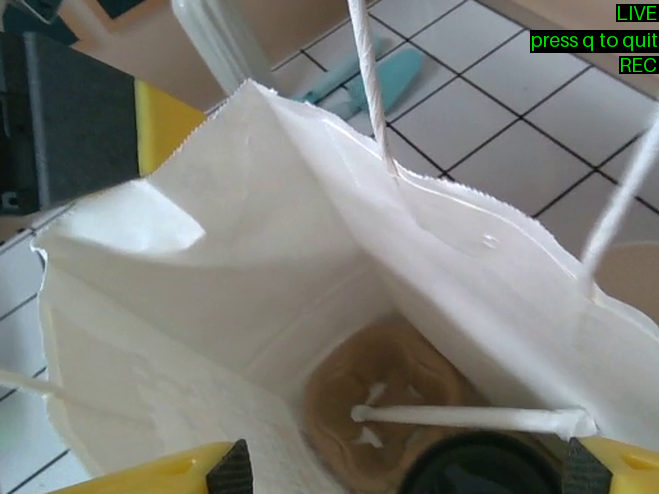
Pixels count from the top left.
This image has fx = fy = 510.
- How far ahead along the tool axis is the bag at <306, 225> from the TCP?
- roughly 174mm
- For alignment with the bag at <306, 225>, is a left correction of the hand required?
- yes
